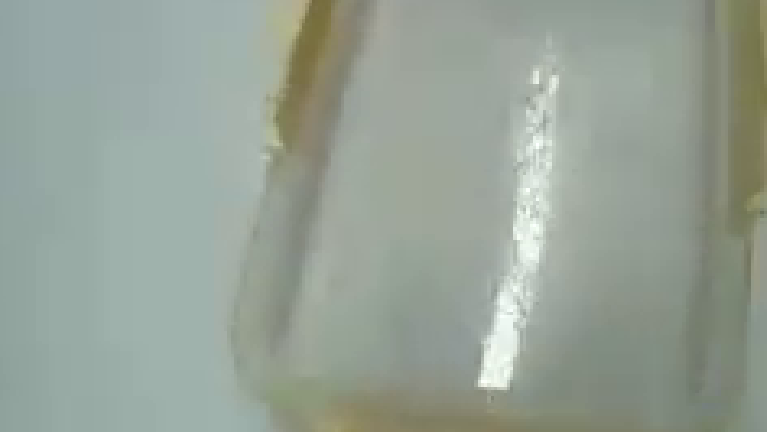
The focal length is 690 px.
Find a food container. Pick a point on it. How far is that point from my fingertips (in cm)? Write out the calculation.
Where the fingertips would meet: pixel (462, 425), depth ≈ 12.4 cm
Food container: pixel (492, 313), depth ≈ 14.7 cm
Forward = object depth − fingertip depth = 14.7 − 12.4 = 2.3 cm
Right of the fingertips ≈ 0.6 cm
Down from the fingertips ≈ -1.7 cm
Straight-line distance = √(forward² + right² + down²) = √(2.3² + 0.6² + (-1.7)²) = 2.9 cm
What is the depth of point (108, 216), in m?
0.16
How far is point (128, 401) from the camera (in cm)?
14.2
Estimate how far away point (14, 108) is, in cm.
17.6
